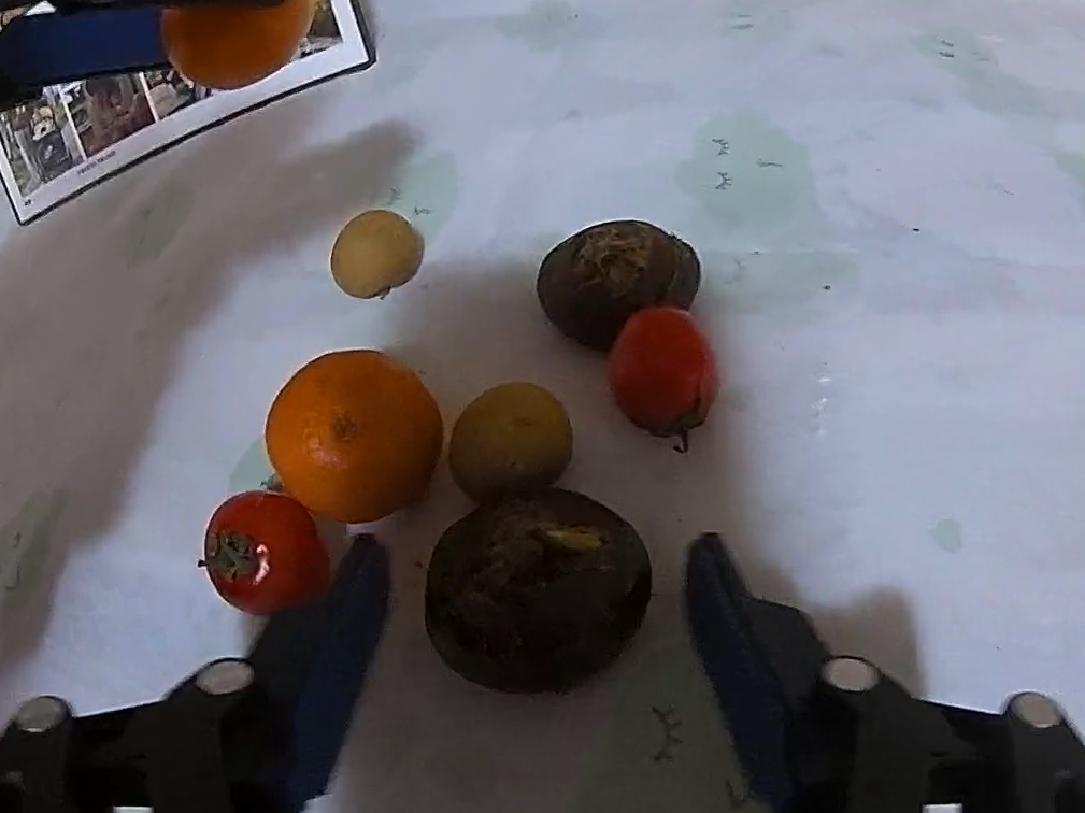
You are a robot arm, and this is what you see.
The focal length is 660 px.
Input: gripper aperture needed for the rough dark-brown fruit at (541,583)?
Output: Around 40 mm across.
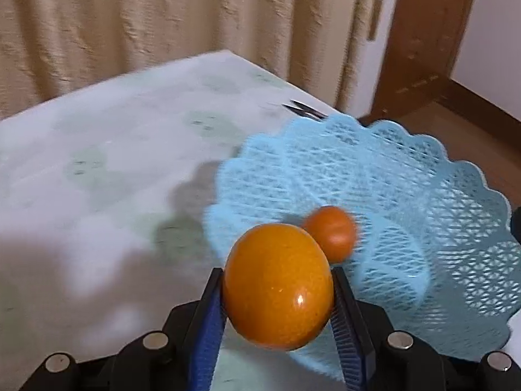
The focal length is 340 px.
Input: gripper aperture needed for the smooth orange fruit at (276,275)?
Output: Around 35 mm across.
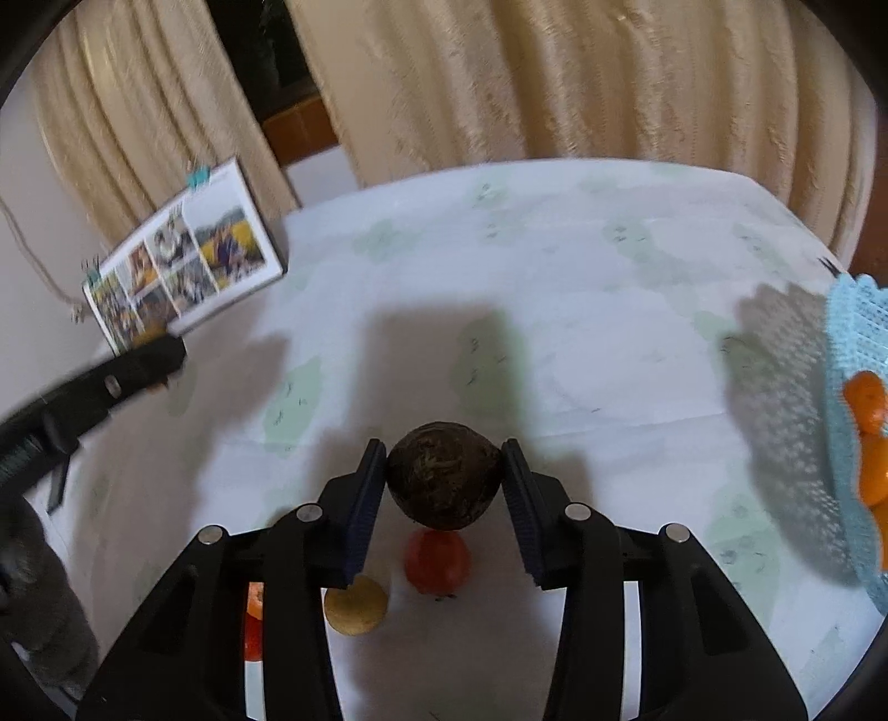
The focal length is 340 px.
Input: gripper aperture needed for the dark fruit at (445,471)?
Output: Around 38 mm across.
